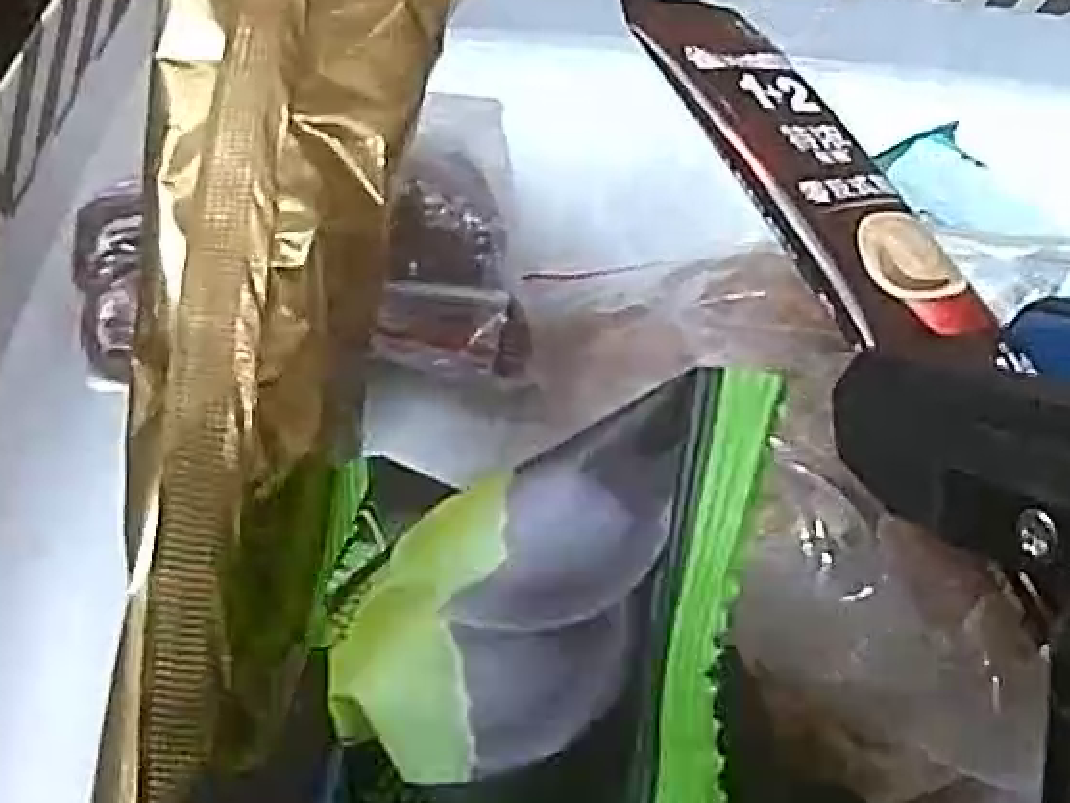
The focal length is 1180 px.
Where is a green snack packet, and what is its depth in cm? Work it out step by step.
Location: (523, 634)
Edges: (329, 693), (717, 735)
Size in pixels = √((717 − 329)² + (735 − 693)²) = 390 px
Real size ≈ 3.3 cm
Distance from the camera = focal length × real size / size in pixels = 1180 × 3.3 / 390 = 10.0 cm
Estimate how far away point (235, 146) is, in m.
0.14
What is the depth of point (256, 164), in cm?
14.4
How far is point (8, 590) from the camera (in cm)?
17.7
